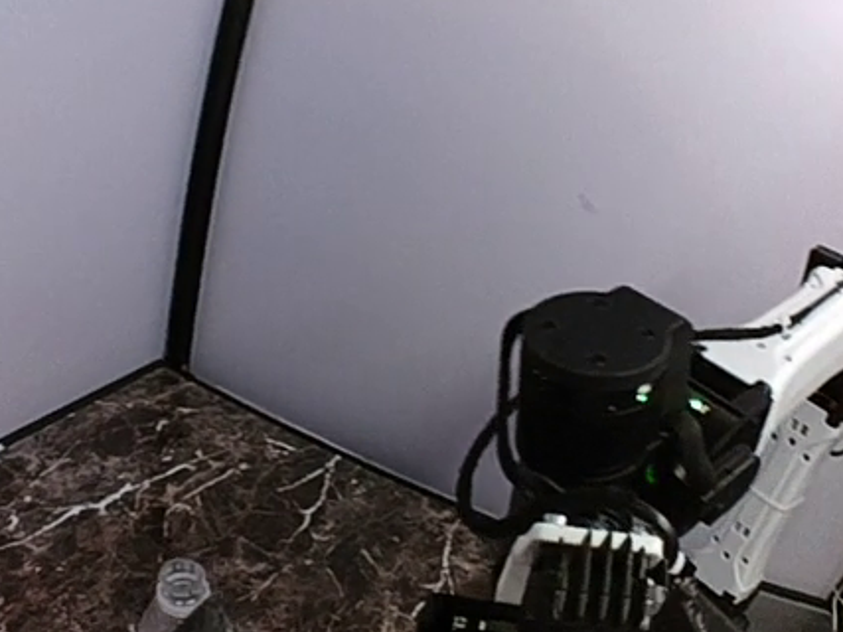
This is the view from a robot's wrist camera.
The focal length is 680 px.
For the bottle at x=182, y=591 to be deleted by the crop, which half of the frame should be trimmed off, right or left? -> left
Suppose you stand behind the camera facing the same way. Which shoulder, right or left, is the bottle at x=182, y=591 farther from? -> right
